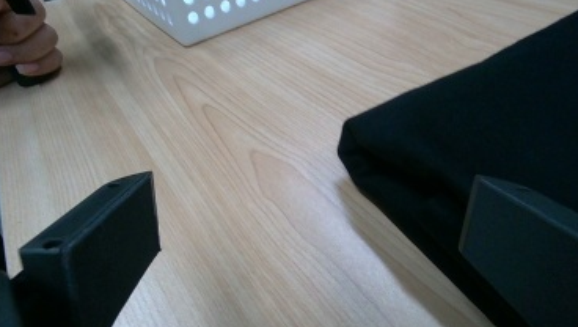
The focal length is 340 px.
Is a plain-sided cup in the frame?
No.
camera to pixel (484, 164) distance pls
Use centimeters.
12.4 centimetres.
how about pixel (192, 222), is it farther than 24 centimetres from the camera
No.
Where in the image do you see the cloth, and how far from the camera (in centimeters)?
(508, 109), 14.7 centimetres
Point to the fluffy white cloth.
I don't see the fluffy white cloth anywhere in the frame.
